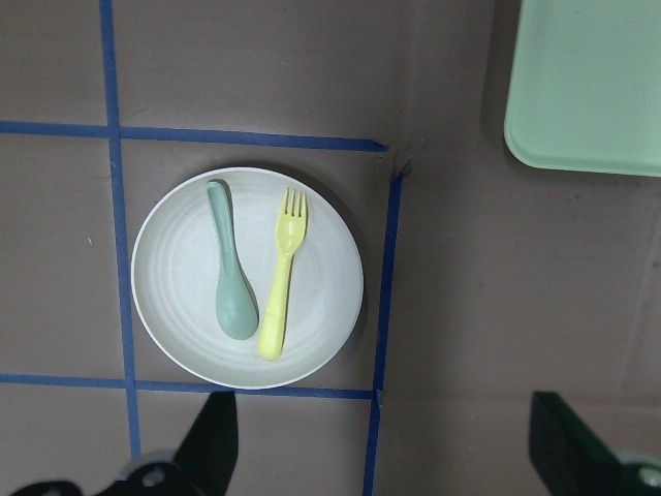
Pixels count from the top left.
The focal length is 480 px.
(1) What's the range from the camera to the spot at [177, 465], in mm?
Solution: 101 millimetres
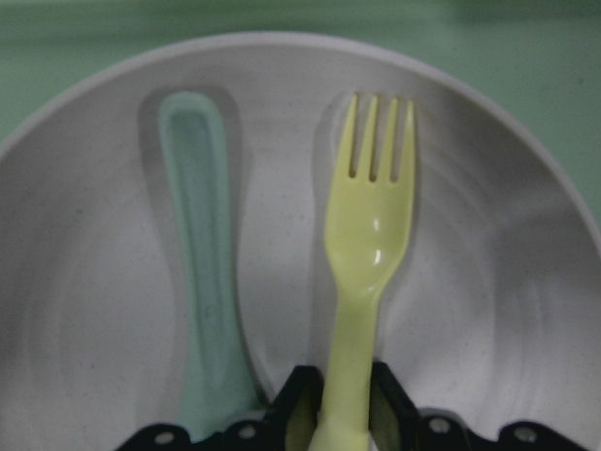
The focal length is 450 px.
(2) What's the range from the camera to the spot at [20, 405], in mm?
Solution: 142 millimetres
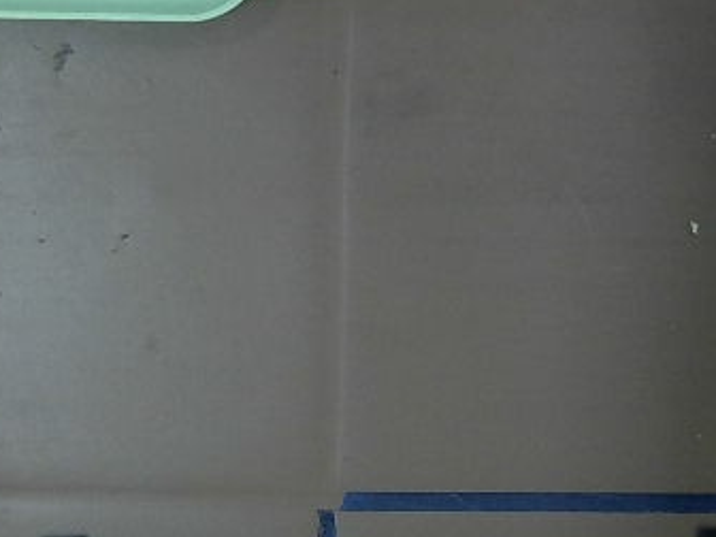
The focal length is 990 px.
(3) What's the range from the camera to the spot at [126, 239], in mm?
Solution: 431 millimetres
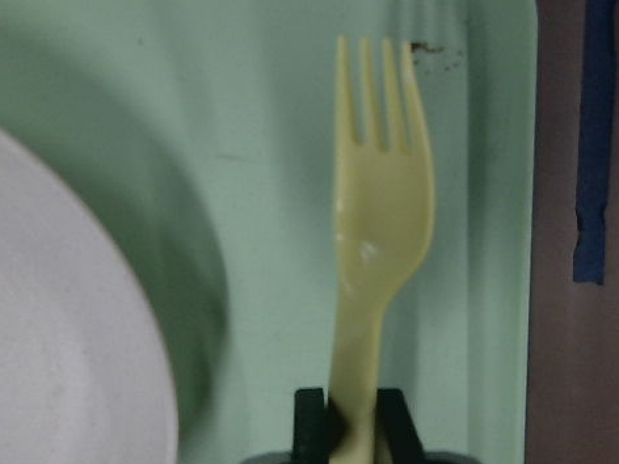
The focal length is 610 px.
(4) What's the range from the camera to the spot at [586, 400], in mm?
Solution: 209 millimetres
